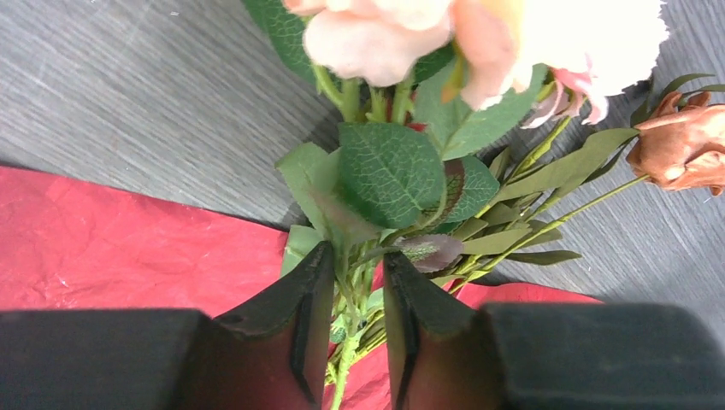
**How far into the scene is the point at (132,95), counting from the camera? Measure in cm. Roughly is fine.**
The point at (132,95) sits about 13cm away.

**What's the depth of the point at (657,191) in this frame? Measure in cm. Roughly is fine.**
Its depth is about 21cm.

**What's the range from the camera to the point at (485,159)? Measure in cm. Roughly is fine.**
It's 17cm away.

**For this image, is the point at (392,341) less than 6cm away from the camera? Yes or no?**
no

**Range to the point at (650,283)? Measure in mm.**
250mm.

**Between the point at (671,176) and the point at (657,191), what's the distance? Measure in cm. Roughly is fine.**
It comes to 8cm.

